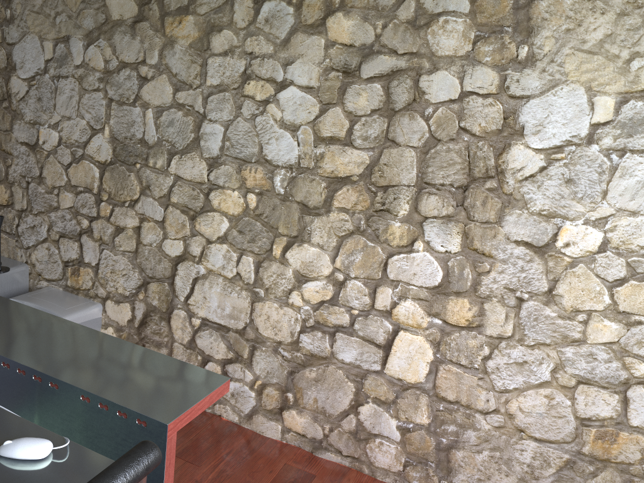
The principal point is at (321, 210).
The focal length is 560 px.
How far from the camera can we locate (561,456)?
201 cm

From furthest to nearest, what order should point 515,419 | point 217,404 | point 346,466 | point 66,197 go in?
point 66,197 > point 217,404 > point 346,466 > point 515,419

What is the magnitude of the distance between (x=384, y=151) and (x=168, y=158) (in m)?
1.03

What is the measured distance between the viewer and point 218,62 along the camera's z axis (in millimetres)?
2369

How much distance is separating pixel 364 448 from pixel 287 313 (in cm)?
64

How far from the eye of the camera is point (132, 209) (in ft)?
8.77

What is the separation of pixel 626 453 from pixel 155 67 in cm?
240

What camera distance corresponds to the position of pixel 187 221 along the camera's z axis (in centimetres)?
255

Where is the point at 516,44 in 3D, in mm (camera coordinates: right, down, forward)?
(656, -560, 1877)

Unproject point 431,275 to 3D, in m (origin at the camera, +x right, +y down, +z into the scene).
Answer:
(0.42, 0.25, 2.12)

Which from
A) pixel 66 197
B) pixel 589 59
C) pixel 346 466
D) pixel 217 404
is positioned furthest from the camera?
pixel 66 197

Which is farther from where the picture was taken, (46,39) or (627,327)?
(46,39)

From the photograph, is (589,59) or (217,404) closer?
(589,59)

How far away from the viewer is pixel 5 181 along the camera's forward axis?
3017 millimetres

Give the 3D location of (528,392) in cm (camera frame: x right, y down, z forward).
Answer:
(75, 66, 203)

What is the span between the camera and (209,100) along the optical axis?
95.0 inches

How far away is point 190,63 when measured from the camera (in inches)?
95.6

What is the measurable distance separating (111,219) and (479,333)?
180 cm

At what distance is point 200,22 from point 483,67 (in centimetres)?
121

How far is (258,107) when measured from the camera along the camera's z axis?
2.32m

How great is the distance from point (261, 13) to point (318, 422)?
5.70 feet

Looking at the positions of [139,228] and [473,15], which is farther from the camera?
[139,228]

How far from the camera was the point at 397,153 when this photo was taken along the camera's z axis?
2107mm
